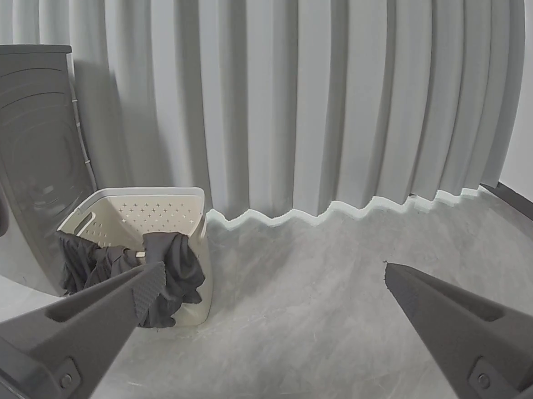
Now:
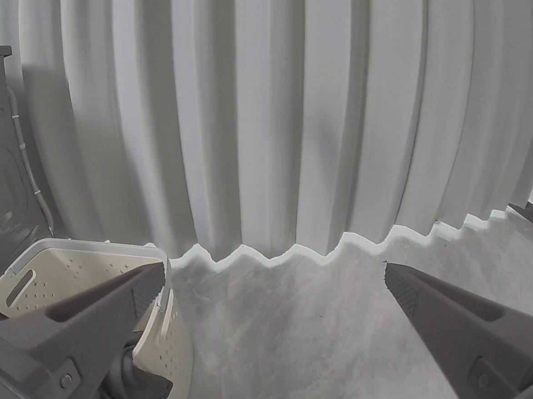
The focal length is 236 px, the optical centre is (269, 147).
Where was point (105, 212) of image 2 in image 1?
[140, 180]
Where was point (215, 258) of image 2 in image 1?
[228, 218]
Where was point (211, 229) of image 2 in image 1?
[226, 192]
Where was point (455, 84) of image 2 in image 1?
[417, 79]
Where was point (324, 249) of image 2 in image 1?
[315, 210]
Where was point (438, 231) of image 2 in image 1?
[414, 203]
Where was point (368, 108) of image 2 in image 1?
[347, 98]
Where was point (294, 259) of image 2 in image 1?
[291, 219]
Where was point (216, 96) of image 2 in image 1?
[233, 88]
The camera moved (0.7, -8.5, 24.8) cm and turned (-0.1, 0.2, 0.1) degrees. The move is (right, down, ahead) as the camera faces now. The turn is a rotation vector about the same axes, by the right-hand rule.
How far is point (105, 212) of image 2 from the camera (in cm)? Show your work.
In image 1: (140, 180)
Lens distortion: too large to triangulate
Depth ≈ 73.2 cm
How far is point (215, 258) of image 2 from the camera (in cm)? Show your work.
In image 1: (228, 218)
Lens distortion: too large to triangulate
Depth ≈ 81.0 cm
